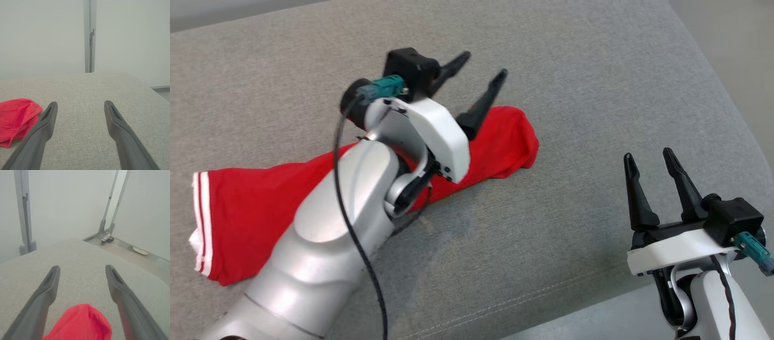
I'd like the distance from the camera to point (97,22). Use centimetres.
68.3cm

Work out how far the vertical metal post at (87,35) is from the camera's viewpoint. Use centimetres.
70.7cm

If I'm looking through this camera, how far away is point (81,141)? Use centimetres.
20.5cm

What's the depth to point (151,43)? Use centimetres.
78.9cm

Between point (56,80) and the vertical metal post at (87,35), what's the distance? Use centimetres.
41.3cm

is point (61,88) closer than 26cm to the camera
Answer yes or no.
no

camera to point (56,80) distance pls
Use centimetres.
42.0cm

